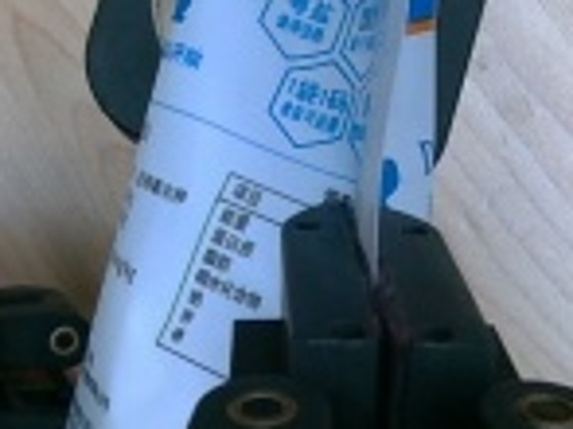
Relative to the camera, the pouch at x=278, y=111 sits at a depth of 12 centimeters.
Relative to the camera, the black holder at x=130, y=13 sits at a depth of 17 centimeters.
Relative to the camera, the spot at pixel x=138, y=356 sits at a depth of 12 centimeters.
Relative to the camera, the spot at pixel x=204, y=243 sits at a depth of 12 centimeters.
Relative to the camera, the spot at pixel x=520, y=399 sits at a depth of 7 centimeters.
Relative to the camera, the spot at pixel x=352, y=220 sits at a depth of 11 centimeters.
